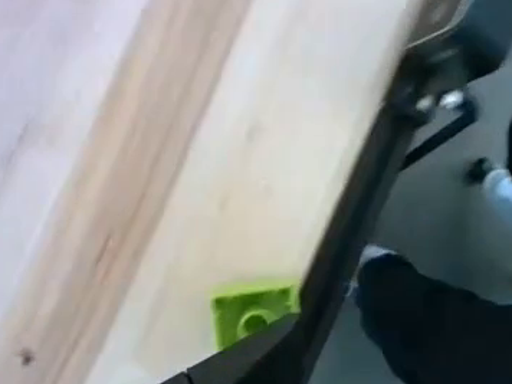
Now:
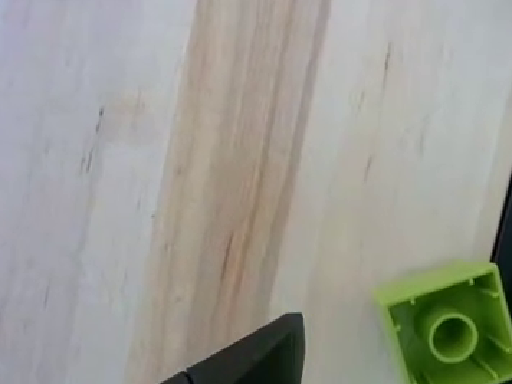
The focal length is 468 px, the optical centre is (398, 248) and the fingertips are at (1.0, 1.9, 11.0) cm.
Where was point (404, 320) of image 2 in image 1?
[229, 313]
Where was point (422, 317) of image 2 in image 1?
[242, 312]
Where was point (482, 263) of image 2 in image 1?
[291, 280]
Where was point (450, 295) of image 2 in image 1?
[260, 299]
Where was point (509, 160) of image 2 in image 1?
[326, 217]
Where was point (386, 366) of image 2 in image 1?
[209, 344]
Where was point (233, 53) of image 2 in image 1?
[139, 103]
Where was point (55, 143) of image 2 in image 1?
out of view
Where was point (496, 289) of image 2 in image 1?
[291, 299]
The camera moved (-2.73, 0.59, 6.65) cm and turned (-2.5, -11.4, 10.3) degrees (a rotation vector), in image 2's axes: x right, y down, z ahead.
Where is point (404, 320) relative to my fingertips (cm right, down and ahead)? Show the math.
Match in image 1: (229, 313)
Lens distortion: small
Corrected for the turn = (229, 313) rotated by (2.5, 11.4, -10.3) degrees = (340, 309)
Shift in x = 340 − 404 = -64 px
Pixels from centre = 340 − 398 = -58 px
Depth = (focal length × move right − pixels from centre × move ahead) / shift = (468 × (-2.73) − (-58) × 6.65) / (-64) = (-1277.64 − (-385.7)) / (-64) = -891.94 / (-64) = 13.9 cm
Right of the camera = (x − centre x) × depth / focal length = (404 − 398) × 13.9 / 468 = 0.2 cm
Down from the camera = (y − centre y) × depth / focal length = (320 − 248) × 13.9 / 468 = 2.1 cm
Offset = (right, down, depth) − fingertips = (0.2, 2.1, 13.9) − (1.0, 1.9, 11.0) = (-0.8, 0.2, 2.9) cm
Between the fingers? no
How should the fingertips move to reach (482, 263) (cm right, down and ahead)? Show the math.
Match in image 1: (291, 280)
Lens distortion: small
Corrected for the turn = (291, 280) rotated by (2.5, 11.4, -10.3) degrees = (391, 269)
Shift in x = 391 − 482 = -91 px
Pixels from centre = 391 − 398 = -7 px
Depth = (focal length × move right − pixels from centre × move ahead) / shift = (468 × (-2.73) − (-7) × 6.65) / (-91) = (-1277.64 − (-46.55)) / (-91) = -1231.09 / (-91) = 13.5 cm
Right of the camera = (x − centre x) × depth / focal length = (482 − 398) × 13.5 / 468 = 2.4 cm
Down from the camera = (y − centre y) × depth / focal length = (263 − 248) × 13.5 / 468 = 0.4 cm
Offset = (right, down, depth) − fingertips = (2.4, 0.4, 13.5) − (1.0, 1.9, 11.0) = (1.4, -1.5, 2.5) cm
Between the fingers? no
